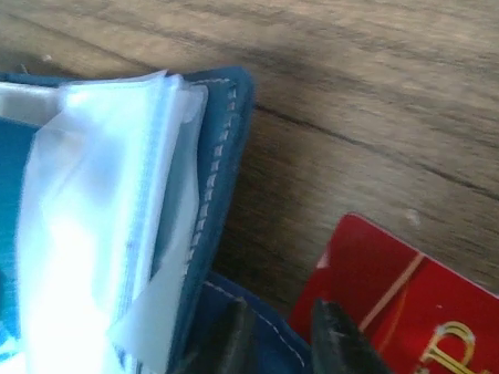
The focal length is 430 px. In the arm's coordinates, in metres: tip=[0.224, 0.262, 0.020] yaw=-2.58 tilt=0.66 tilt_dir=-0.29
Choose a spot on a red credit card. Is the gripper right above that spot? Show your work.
Red credit card: pixel (455, 351)
Going straight down, the gripper lands at: (292, 322)
Offset right in the picture ~ 0.035 m
Offset up in the picture ~ -0.002 m
Picture right, in the arm's axes = (cos(yaw), sin(yaw)) = (cos(-2.58), sin(-2.58)) = (-0.846, -0.533)
Picture up, in the arm's axes = (-sin(yaw), cos(yaw)) = (0.533, -0.846)
Move = offset right * picture right + offset up * picture up = 0.035 * (-0.846, -0.533) + (-0.002) * (0.533, -0.846) = (-0.031, -0.017) m
New position = tip + move = (0.224, 0.262) + (-0.031, -0.017) = (0.193, 0.245) m
Distance to move = sqrt((-0.031)**2 + (-0.017)**2) = 0.035 m
Lined up (within 0.02 m)? 0.035 >= 0.02, so no
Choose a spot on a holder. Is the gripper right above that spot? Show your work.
Holder: pixel (217, 128)
Going straight down, the gripper lands at: (292, 322)
Offset right in the picture ~ -0.011 m
Offset up in the picture ~ 0.043 m
Picture right, in the arm's axes = (cos(yaw), sin(yaw)) = (cos(-2.58), sin(-2.58)) = (-0.846, -0.533)
Picture up, in the arm's axes = (-sin(yaw), cos(yaw)) = (0.533, -0.846)
Move = offset right * picture right + offset up * picture up = -0.011 * (-0.846, -0.533) + 0.043 * (0.533, -0.846) = (0.032, -0.031) m
New position = tip + move = (0.224, 0.262) + (0.032, -0.031) = (0.256, 0.231) m
Distance to move = sqrt(0.032**2 + (-0.031)**2) = 0.045 m
Lined up (within 0.02 m)? 0.045 >= 0.02, so no
